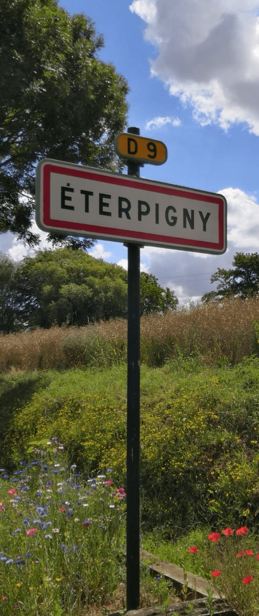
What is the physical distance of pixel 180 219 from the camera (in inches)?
112

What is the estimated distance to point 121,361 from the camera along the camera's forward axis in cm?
1079

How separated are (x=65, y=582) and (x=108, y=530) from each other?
26.0 inches

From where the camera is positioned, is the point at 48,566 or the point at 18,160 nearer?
the point at 48,566

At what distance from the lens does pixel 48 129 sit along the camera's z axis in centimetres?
1307

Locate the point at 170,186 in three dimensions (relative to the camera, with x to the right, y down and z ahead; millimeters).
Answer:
(219, -650, 2840)

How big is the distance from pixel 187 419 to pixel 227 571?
10.1ft

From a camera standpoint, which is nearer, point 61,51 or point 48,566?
point 48,566

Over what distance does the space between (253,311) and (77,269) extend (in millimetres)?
35081

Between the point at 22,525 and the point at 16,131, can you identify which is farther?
the point at 16,131

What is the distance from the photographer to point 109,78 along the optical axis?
1404cm

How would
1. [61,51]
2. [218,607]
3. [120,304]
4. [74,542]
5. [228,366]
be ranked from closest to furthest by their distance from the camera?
[218,607], [74,542], [228,366], [61,51], [120,304]

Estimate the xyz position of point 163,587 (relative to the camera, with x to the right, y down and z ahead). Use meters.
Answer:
(0.18, 1.49, 2.84)

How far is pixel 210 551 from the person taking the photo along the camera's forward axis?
3703mm

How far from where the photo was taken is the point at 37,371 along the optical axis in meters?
13.2

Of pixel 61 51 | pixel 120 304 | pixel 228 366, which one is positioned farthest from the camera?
pixel 120 304

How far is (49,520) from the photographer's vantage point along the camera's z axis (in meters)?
3.49

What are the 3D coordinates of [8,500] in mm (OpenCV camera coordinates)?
(-1032, 1646, 4555)

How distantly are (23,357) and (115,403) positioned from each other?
293 inches

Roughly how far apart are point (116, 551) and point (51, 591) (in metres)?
0.71

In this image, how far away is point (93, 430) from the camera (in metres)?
6.90

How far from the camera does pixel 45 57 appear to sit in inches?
488

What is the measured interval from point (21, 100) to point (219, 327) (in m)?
7.21
